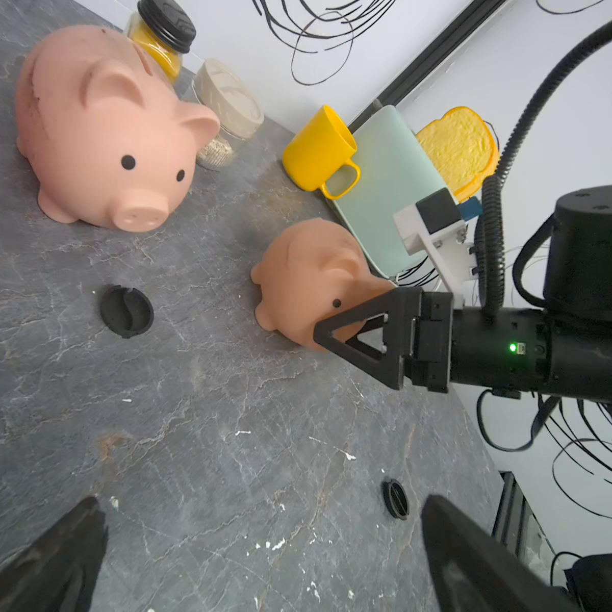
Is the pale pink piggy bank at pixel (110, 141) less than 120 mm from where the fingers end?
No.
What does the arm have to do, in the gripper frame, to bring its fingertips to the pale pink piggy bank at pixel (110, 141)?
Left: 83 mm, up: 80 mm, forward: 143 mm.
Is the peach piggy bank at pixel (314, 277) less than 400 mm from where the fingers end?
Yes.
